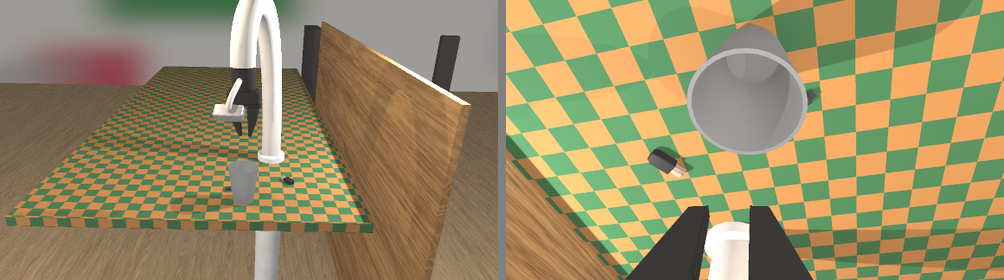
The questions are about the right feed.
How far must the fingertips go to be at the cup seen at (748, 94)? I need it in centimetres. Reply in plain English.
Straight-line range from the fingertips to the cup seen at (748, 94): 16 centimeters.
